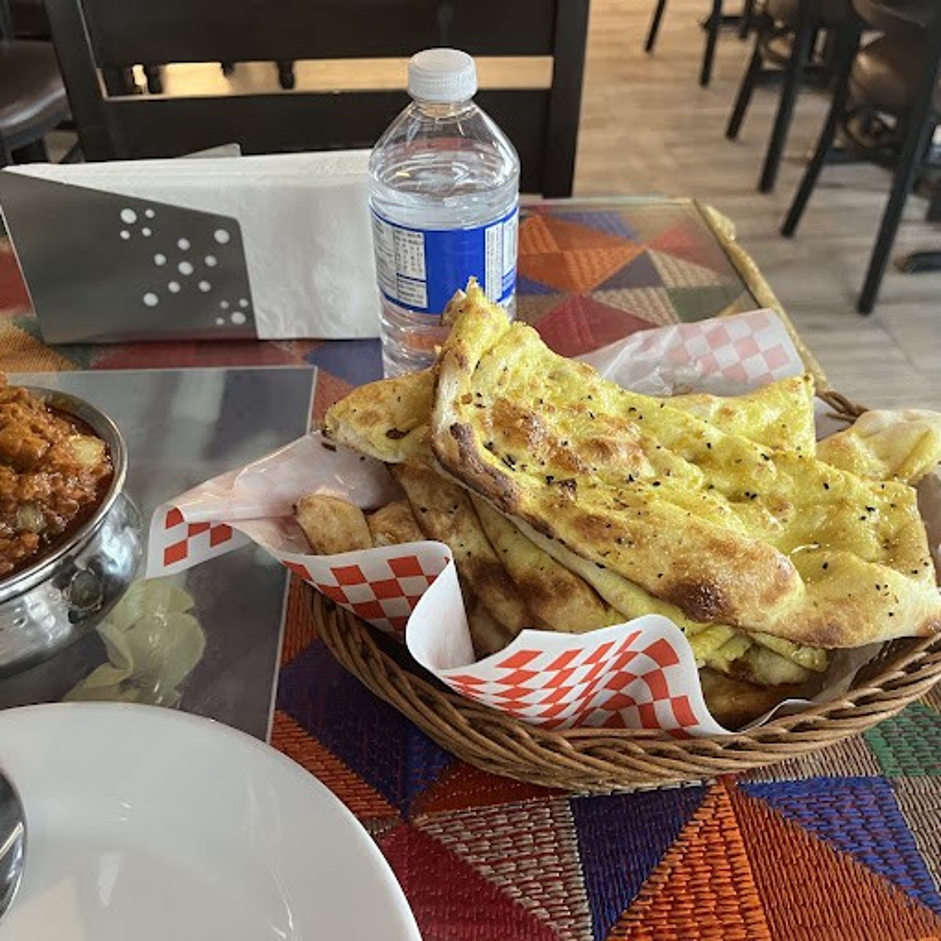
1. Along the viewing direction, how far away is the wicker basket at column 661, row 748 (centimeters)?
42.9 centimeters
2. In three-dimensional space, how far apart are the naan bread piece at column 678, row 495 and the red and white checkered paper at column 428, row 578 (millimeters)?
100 millimeters
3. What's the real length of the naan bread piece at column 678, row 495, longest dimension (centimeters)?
20.5 centimeters
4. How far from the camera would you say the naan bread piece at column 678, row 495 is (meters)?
0.481 meters
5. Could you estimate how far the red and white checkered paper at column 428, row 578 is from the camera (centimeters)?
45.2 centimeters
